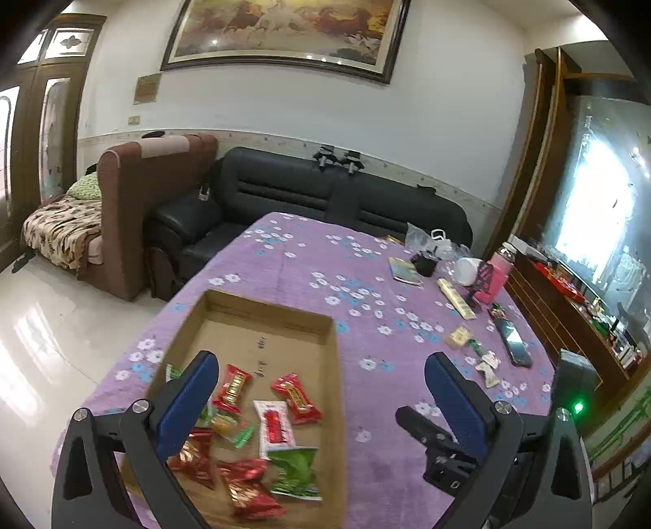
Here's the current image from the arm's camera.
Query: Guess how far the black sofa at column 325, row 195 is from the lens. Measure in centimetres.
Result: 148.6
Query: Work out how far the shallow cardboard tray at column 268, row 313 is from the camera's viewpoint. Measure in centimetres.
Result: 36.4
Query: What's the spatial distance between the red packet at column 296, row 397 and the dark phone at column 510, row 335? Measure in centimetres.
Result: 54.2
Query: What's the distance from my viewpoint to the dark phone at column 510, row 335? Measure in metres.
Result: 0.480
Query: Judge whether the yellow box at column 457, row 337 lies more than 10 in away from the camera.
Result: Yes
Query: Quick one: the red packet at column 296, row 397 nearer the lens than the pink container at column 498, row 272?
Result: Yes
